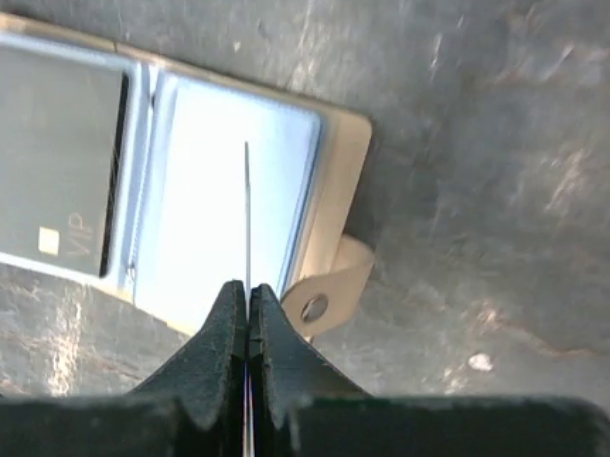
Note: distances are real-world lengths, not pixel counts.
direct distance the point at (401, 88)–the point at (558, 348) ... 3.8 in
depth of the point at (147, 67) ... 7.8 in
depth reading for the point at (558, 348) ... 7.3 in
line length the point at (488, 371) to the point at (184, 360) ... 5.3 in
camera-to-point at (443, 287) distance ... 7.5 in
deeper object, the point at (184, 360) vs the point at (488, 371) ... The point at (488, 371)
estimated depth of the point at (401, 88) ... 6.9 in
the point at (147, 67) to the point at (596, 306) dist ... 6.7 in
